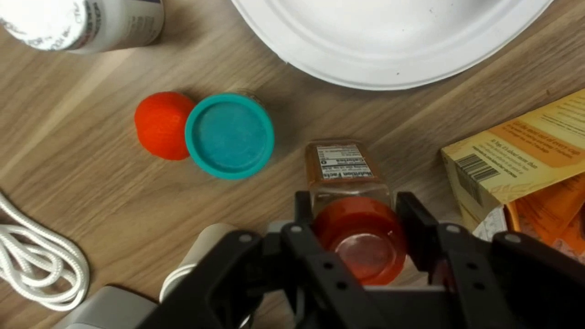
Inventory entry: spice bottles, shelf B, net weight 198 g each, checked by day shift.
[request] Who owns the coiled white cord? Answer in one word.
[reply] Unknown
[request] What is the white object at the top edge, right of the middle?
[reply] A plate
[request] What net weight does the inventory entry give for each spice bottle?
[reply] The entry gives a net weight of 198 g for each bottle.
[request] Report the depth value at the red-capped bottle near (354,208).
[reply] 14.4 cm
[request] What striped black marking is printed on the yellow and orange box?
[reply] It has a barcode printed on it.
